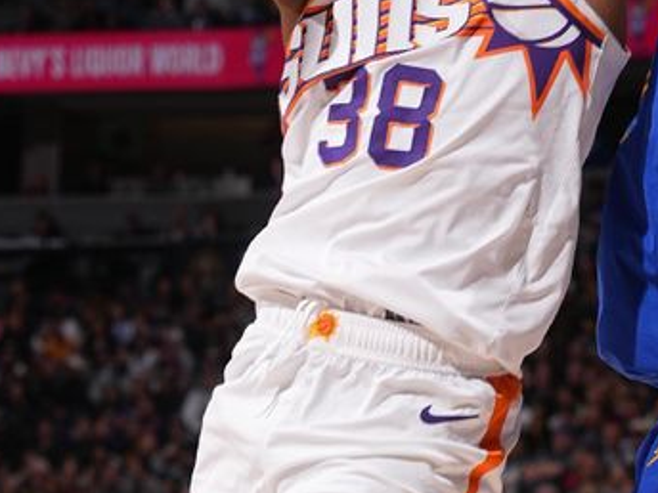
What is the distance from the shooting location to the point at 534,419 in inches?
697

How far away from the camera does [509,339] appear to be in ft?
11.9

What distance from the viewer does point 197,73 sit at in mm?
24823

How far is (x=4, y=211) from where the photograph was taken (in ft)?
87.3

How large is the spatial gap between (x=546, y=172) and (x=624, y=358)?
0.37 meters

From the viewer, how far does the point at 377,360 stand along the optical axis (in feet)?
11.8

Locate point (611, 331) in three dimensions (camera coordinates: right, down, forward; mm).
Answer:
(482, 145, 3584)

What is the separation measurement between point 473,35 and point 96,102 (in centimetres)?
2474

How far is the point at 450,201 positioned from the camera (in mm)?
3638

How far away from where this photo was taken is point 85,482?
19353mm

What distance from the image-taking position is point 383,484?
3505mm

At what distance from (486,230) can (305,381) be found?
408 mm

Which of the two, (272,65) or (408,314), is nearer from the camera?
(408,314)

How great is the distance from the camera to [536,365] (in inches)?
751

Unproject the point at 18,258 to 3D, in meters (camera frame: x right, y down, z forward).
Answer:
(-3.75, 0.15, 25.53)

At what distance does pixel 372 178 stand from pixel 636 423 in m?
13.1

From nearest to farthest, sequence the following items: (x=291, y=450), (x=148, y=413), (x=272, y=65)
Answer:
(x=291, y=450) < (x=148, y=413) < (x=272, y=65)

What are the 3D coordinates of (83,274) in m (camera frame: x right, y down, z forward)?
(-2.86, 0.32, 24.60)

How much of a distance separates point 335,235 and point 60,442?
1739cm

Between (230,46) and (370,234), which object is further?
(230,46)

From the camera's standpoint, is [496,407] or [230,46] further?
[230,46]

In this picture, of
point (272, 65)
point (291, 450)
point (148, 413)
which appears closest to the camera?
point (291, 450)

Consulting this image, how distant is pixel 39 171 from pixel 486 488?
24966mm
